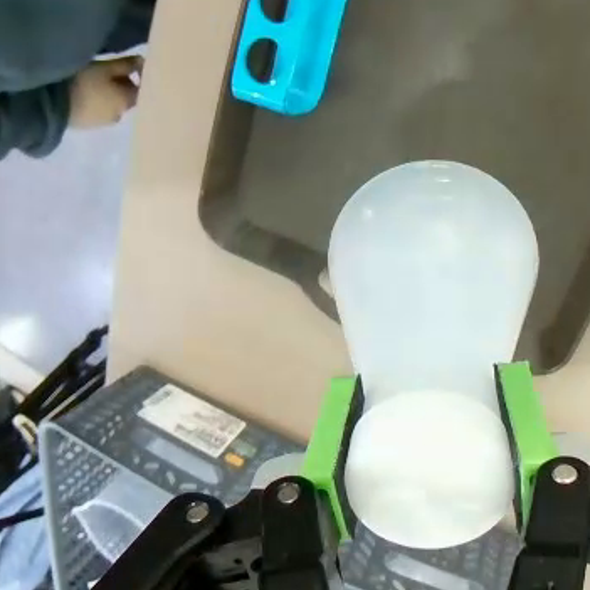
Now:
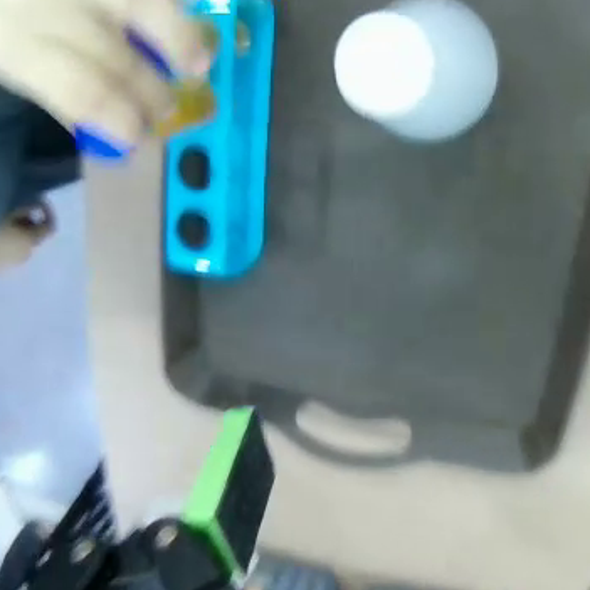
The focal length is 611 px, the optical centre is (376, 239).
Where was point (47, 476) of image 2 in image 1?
[32, 341]
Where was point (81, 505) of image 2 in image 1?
[63, 373]
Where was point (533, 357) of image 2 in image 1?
[561, 258]
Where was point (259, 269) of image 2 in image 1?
[313, 121]
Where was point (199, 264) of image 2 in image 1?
[260, 94]
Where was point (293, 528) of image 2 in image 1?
[285, 398]
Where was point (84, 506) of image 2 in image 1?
[66, 375]
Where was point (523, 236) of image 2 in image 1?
[576, 135]
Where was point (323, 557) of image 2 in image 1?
[309, 433]
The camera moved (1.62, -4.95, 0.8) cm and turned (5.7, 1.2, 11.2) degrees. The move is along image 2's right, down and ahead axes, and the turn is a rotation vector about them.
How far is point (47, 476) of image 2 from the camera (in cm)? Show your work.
Match in image 1: (32, 341)
Lens distortion: too large to triangulate
Depth by eye ≈ 183.3 cm
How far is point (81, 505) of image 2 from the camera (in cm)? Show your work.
Match in image 1: (63, 373)
Lens distortion: too large to triangulate
Depth by eye ≈ 137.4 cm
